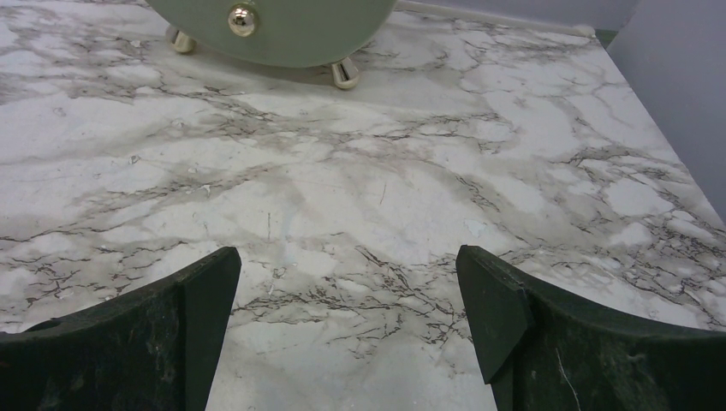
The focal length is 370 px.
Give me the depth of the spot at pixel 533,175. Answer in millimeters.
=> around 301 mm
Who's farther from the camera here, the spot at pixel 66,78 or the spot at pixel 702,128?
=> the spot at pixel 702,128
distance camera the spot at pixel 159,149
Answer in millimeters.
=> around 266 mm
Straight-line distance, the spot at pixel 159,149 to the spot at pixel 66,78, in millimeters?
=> around 118 mm
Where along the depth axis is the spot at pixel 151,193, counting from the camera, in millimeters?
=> around 243 mm
